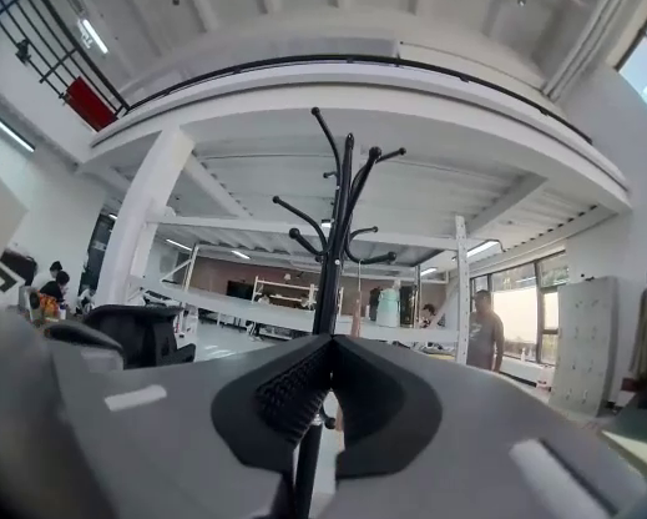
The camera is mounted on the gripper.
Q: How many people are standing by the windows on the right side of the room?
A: One person is standing there.
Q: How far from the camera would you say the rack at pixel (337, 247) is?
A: 1.4 ft
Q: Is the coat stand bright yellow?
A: No, it's black.
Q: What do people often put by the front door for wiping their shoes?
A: A doormat.
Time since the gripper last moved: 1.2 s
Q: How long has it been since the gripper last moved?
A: It has been 1.2 seconds since the gripper last moved.
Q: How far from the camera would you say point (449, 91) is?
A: 2.7 ft
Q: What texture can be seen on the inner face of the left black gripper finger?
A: It has a bumpy, ridged texture.
